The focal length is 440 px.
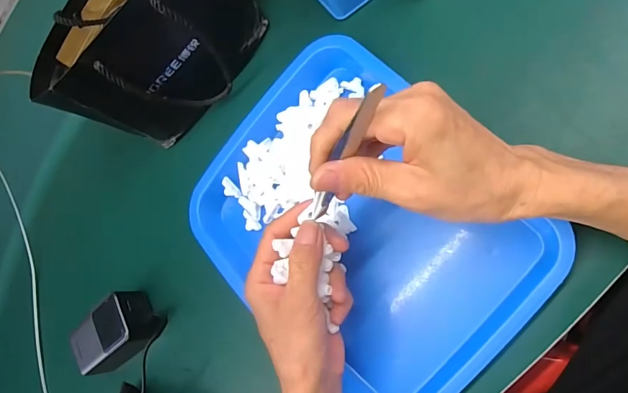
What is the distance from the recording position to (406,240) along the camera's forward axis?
34.1 centimetres

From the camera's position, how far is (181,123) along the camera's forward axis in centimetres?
46.0

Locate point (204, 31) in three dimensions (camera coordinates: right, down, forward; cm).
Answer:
(-11.0, -14.5, 38.1)

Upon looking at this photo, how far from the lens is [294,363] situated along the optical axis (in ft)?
0.916

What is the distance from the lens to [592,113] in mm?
292

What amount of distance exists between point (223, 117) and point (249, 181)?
3.86 inches

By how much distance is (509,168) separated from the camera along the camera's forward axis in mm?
220

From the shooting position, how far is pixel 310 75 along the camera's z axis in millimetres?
383

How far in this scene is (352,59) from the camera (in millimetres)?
369

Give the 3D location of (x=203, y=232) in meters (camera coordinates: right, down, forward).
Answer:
(-0.105, 0.033, 0.407)

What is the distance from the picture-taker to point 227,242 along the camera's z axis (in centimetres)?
40.0

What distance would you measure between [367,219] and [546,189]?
165mm

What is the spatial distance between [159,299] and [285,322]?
240mm

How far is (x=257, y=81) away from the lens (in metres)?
0.446

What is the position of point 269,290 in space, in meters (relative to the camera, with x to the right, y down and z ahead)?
(-0.033, 0.063, 0.298)
